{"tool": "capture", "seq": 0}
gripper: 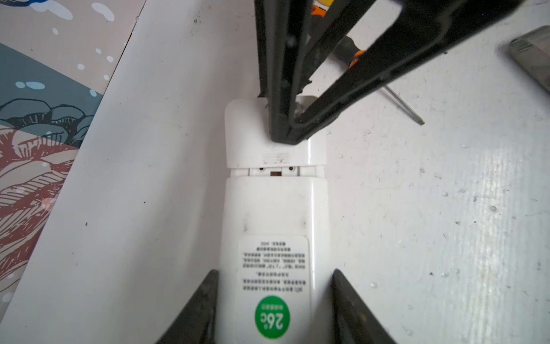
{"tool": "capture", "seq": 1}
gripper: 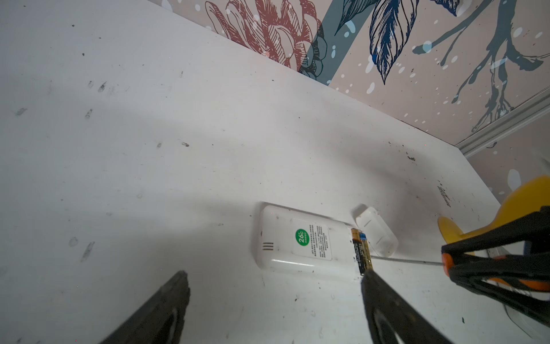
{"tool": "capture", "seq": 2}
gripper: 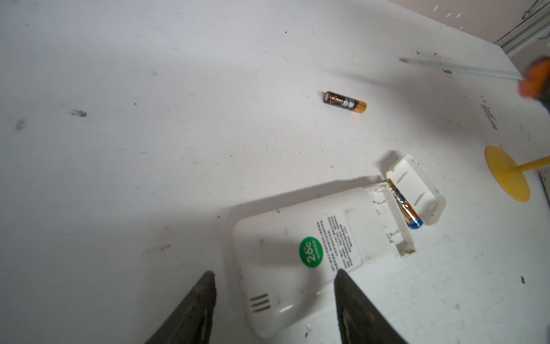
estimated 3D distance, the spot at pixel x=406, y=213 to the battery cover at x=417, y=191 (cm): 3.4
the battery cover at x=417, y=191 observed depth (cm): 17.7
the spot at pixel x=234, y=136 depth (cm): 13.6
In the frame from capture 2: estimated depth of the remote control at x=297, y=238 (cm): 10.8
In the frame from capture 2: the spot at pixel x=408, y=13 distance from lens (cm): 35.8
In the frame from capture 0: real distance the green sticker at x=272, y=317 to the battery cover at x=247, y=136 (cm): 7.6
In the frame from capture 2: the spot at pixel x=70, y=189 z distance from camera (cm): 9.6
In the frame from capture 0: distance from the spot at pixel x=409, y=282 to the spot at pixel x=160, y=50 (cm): 37.7
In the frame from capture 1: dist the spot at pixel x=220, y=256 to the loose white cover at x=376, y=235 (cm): 19.9
